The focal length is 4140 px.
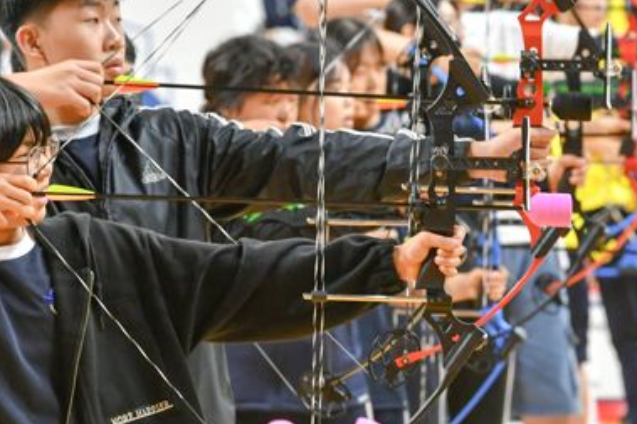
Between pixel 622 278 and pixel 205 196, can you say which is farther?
pixel 622 278

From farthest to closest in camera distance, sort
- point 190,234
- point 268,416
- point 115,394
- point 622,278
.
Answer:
point 622,278
point 268,416
point 190,234
point 115,394

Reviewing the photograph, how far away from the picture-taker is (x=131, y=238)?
5.45 metres

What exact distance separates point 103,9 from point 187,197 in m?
0.46

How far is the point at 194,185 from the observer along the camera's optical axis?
6.31 metres

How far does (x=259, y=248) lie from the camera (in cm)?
545

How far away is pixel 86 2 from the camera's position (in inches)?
236

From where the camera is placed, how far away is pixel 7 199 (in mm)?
5041

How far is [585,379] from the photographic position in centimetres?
1237

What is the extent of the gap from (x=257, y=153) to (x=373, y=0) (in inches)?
176

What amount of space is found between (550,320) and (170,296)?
5239mm

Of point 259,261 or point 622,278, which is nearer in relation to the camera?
point 259,261

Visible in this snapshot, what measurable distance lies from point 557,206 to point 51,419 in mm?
721

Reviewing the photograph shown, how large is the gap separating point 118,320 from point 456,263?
1.55 feet

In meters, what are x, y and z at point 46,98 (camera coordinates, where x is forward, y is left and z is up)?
(5.52, 0.36, 0.15)

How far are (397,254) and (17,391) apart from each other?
1.68ft

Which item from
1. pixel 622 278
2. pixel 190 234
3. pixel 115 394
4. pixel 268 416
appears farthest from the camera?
pixel 622 278

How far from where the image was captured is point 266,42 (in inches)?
311

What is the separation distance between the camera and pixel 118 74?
601cm

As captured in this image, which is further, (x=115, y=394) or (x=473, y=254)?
(x=473, y=254)

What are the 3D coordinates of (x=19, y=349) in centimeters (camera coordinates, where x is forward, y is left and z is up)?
(525, 38, -17)

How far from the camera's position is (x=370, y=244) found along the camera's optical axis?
5390mm

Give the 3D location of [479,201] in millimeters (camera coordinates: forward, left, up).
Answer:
(5995, -233, 16)
